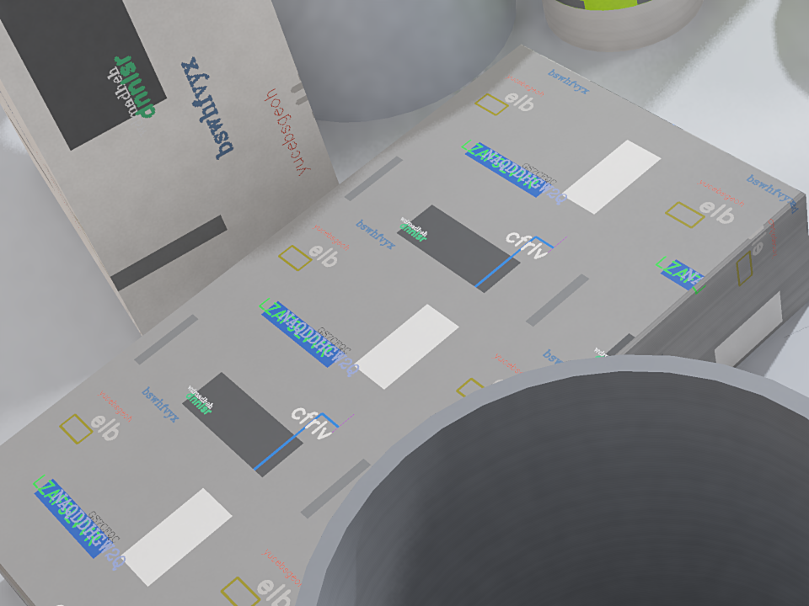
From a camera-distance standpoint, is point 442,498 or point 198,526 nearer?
point 442,498

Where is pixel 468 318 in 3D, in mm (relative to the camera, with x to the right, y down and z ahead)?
(14, 3, 339)

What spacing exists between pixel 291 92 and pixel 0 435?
116 mm

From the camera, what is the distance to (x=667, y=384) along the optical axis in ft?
0.727

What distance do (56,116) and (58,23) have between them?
2.3cm

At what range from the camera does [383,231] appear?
36.3cm

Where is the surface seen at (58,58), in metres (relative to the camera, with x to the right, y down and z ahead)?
(-0.076, -0.054, 0.343)

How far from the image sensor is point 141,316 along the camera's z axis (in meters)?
0.398

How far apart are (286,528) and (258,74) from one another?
0.381ft

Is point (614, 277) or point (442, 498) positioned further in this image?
point (614, 277)

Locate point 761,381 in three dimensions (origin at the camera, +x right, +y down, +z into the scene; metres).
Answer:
(0.049, 0.011, 0.215)

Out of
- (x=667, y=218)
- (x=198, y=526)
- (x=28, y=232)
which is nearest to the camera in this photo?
(x=198, y=526)

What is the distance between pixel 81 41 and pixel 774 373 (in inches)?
6.77

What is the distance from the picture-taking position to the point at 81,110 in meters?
0.353

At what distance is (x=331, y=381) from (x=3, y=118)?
20.3cm

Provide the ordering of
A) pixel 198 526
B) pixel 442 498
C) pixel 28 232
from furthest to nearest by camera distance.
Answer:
pixel 28 232 > pixel 198 526 > pixel 442 498

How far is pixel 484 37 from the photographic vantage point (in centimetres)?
44.4

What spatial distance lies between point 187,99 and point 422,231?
0.208ft

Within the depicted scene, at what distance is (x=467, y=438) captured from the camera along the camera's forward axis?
0.226 metres

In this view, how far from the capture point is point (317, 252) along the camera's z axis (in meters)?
0.364

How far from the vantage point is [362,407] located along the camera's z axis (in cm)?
32.9

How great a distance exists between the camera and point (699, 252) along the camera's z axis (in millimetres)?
336

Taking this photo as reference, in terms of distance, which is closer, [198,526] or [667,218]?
[198,526]
